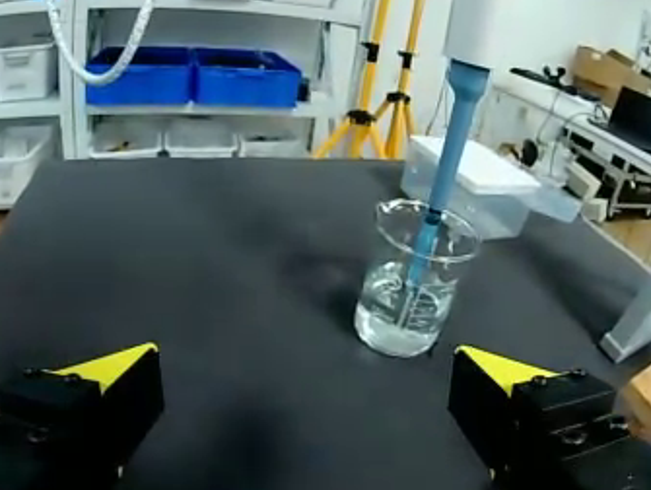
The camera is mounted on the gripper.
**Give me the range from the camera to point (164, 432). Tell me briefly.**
Point (164, 432) sits 0.18 metres from the camera.

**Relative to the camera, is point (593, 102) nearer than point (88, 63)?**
nope

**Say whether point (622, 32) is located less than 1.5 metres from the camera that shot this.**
nope

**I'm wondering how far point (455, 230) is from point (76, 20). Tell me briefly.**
As the crow flies, point (76, 20) to point (455, 230) is 1.56 metres.

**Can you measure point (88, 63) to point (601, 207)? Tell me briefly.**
Going straight from point (88, 63) to point (601, 207) covers 3.15 metres.

